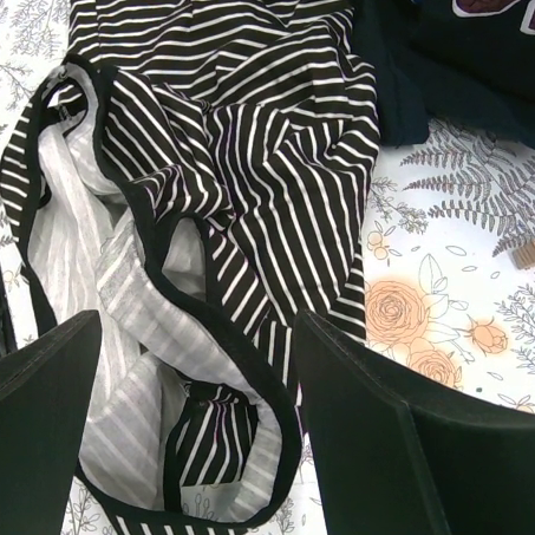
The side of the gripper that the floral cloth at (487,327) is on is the right.
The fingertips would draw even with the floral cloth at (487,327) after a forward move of 6.6 centimetres.
